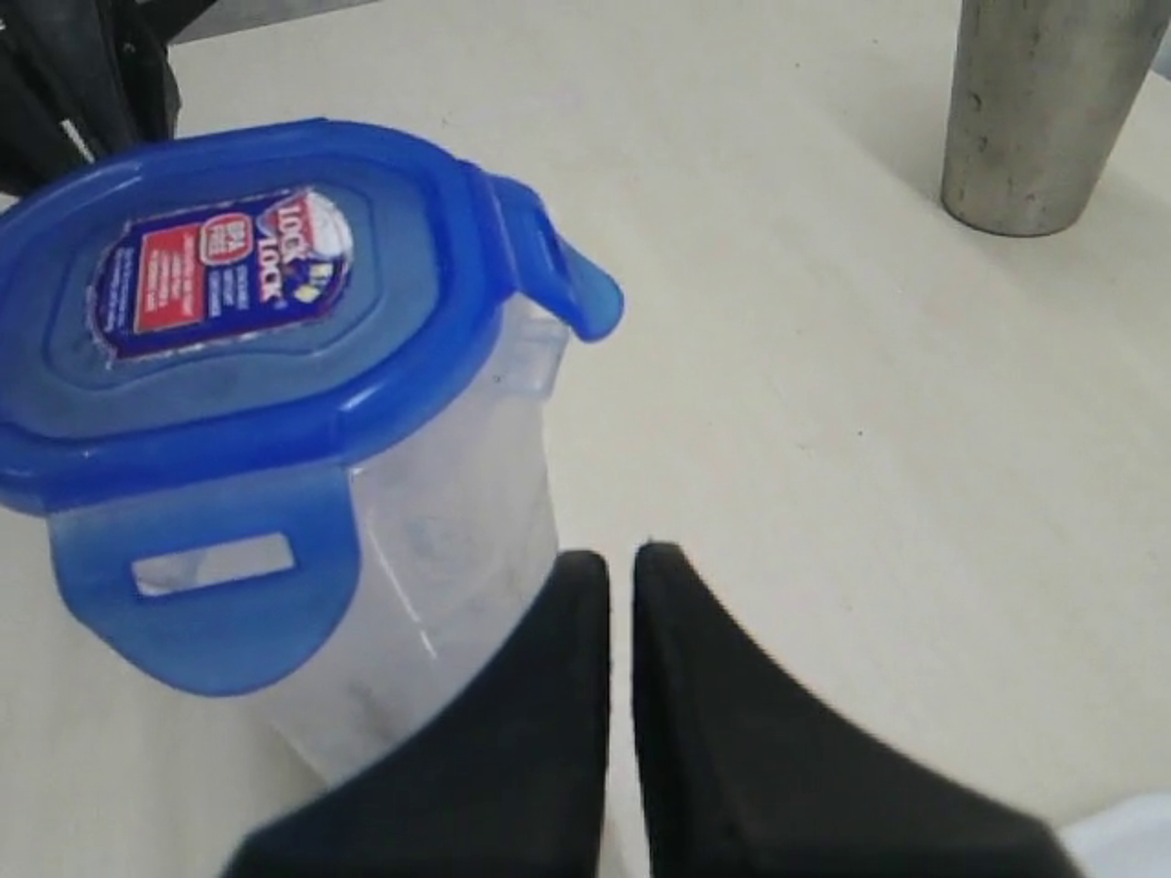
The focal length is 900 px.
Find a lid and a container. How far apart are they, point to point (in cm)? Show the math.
Lid: at (269, 297), depth ~ 13.0 cm
Container: at (282, 339), depth ~ 12.5 cm
Difference in the image plane ~ 0.7 cm
Depth difference = 13.0 - 12.5 = 0.5 cm
Straight-line distance = sqrt(difference in the image plane**2 + depth difference**2) = sqrt(0.7**2 + 0.5**2) = 0.9 cm
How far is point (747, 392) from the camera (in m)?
0.361
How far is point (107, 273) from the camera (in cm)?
13.7
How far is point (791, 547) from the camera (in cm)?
30.9
